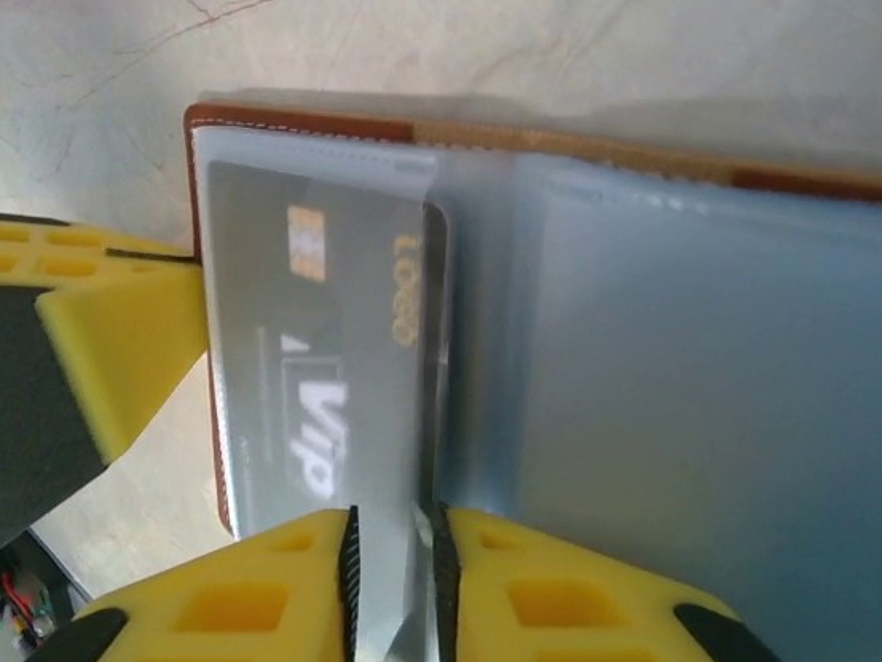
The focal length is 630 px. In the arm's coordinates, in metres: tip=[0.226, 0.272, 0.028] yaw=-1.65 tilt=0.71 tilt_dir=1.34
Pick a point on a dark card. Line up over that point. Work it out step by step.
Dark card: pixel (321, 351)
Going straight down, the gripper lands at: (427, 514)
Error right in the image: about -0.023 m
Error up in the image: about 0.021 m
Image right, in the arm's axes = (cos(yaw), sin(yaw)) = (cos(-1.65), sin(-1.65)) = (-0.079, -0.997)
Image up, in the arm's axes = (-sin(yaw), cos(yaw)) = (0.997, -0.079)
Move = error right * image right + error up * image up = -0.023 * (-0.079, -0.997) + 0.021 * (0.997, -0.079) = (0.023, 0.021) m
Goal = tip + move = (0.226, 0.272) + (0.023, 0.021) = (0.249, 0.293) m
Length of the move = sqrt(0.023^2 + 0.021^2) = 0.031 m
Lined up before the move (within 0.02 m)? 0.031 >= 0.02, so no
